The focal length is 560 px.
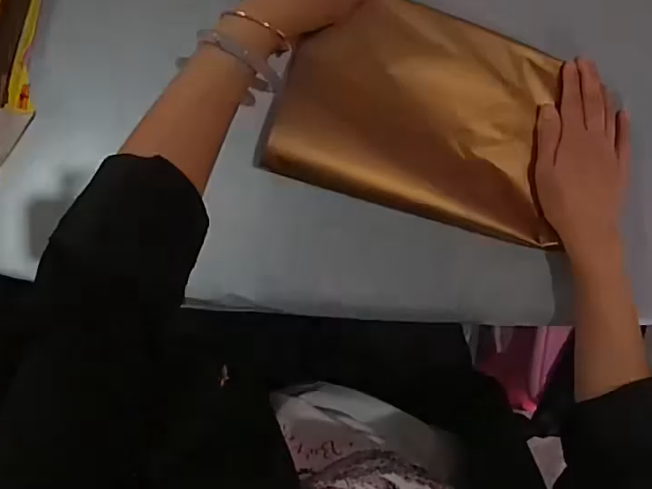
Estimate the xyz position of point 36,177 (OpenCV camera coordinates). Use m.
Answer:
(-0.227, -0.047, 0.390)

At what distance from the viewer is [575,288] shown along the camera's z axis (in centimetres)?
42.6

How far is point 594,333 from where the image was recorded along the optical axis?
412mm

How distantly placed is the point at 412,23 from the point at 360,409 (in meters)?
0.343

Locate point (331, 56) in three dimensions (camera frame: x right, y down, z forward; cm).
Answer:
(0.3, -14.3, 40.6)

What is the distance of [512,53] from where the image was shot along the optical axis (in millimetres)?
437

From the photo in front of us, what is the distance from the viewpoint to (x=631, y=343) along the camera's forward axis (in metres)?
0.408

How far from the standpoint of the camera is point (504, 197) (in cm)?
43.3

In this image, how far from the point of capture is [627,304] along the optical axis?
40.5cm

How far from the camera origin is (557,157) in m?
0.426

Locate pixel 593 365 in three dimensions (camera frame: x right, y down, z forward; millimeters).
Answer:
(218, 105, 415)

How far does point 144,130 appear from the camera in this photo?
1.058 feet

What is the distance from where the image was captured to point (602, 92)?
430mm

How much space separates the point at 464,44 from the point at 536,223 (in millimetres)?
162
